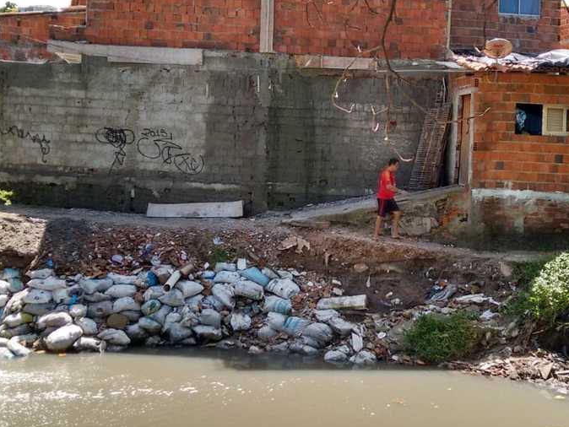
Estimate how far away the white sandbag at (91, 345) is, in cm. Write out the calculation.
Edge pixels: (73, 345), (106, 345)
Physical size ≈ 39.9 cm
Apparent size = 106 - 73 = 33 px
Focal length ≈ 780 px
Depth = focal length · physical size / apparent size = 780 · 39.9 / 33 = 943.1 cm
